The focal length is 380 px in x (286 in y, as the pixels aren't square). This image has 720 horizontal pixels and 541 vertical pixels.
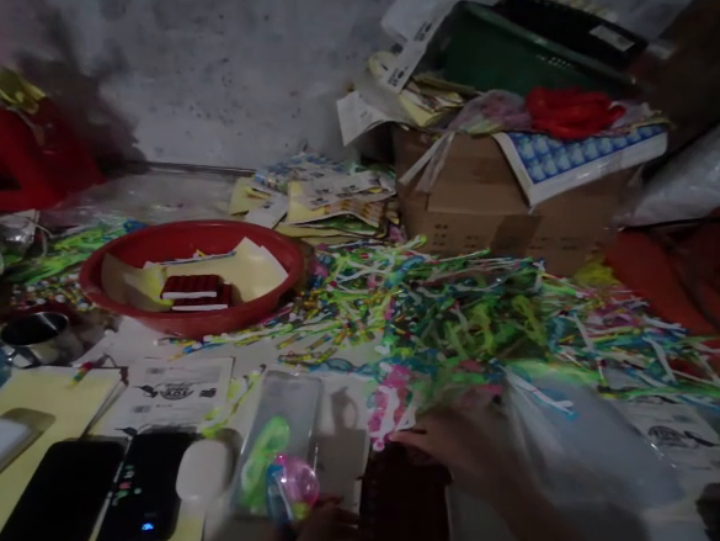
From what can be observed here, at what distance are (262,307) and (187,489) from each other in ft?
1.106

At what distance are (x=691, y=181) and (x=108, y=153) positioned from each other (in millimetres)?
1523

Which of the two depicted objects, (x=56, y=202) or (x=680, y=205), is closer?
(x=56, y=202)

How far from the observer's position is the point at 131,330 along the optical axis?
1.954 ft

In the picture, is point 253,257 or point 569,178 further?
point 253,257

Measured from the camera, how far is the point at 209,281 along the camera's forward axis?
64.7 cm

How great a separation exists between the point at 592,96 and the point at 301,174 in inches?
21.66

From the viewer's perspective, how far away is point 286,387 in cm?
52.1

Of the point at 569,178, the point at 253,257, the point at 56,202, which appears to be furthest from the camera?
the point at 56,202

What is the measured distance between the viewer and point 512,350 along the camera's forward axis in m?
0.632

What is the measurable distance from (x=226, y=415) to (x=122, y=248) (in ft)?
1.387

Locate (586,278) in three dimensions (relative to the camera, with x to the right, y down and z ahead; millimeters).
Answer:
(500, 29, 908)

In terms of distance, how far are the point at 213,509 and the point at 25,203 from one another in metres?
0.940

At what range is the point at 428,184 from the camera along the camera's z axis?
708 mm

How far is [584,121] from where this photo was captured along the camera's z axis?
0.616m

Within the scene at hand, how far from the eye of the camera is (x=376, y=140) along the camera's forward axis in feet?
3.265

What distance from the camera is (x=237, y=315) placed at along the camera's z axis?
0.574 metres

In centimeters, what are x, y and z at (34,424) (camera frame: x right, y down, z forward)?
(-42.1, 26.1, 42.6)

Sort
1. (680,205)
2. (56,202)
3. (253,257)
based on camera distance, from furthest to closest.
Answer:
(680,205) > (56,202) > (253,257)

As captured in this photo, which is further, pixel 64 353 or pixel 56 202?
pixel 56 202

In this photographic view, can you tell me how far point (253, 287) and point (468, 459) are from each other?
0.486 m

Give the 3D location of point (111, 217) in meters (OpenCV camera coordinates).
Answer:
(-0.604, -0.167, 0.908)

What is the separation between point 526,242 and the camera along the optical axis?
30.31 inches
